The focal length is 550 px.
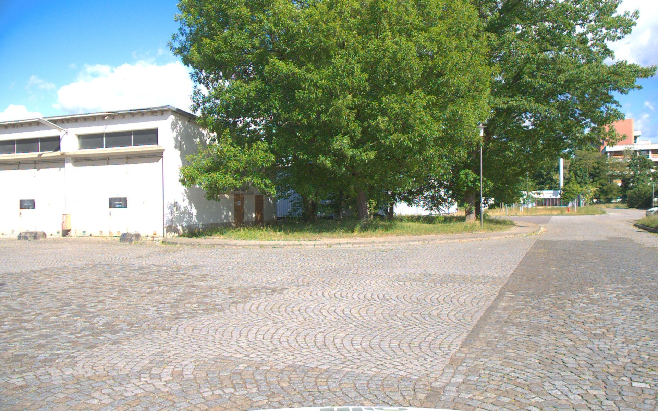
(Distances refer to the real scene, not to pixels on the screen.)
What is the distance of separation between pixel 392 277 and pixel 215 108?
555 inches

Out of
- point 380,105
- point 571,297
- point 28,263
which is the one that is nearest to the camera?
point 571,297

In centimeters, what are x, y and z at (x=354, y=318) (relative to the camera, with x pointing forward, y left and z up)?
(742, -27, -148)

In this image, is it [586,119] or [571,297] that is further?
[586,119]

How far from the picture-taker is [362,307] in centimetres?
816

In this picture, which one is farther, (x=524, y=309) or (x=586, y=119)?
(x=586, y=119)

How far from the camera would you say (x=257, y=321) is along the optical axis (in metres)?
7.21

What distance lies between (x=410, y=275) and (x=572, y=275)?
325 cm

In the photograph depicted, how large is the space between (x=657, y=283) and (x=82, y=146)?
2524cm

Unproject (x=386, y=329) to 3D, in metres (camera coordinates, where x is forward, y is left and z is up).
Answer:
(6.74, -0.63, -1.48)

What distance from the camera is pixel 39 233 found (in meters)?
25.0

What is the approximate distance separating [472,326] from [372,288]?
3.52 m

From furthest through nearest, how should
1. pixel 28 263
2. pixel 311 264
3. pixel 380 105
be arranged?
pixel 380 105 > pixel 28 263 > pixel 311 264

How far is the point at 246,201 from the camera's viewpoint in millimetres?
30677

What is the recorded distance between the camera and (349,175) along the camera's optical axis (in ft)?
76.7

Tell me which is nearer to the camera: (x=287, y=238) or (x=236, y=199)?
(x=287, y=238)

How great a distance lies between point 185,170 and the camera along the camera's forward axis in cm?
2248

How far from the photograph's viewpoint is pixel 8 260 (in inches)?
677

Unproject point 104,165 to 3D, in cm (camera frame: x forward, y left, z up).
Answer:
(2656, 1102, 169)

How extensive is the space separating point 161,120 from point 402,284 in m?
18.0

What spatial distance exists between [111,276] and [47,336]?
235 inches

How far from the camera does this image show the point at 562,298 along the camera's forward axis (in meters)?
8.64

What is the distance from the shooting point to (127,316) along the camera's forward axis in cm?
779
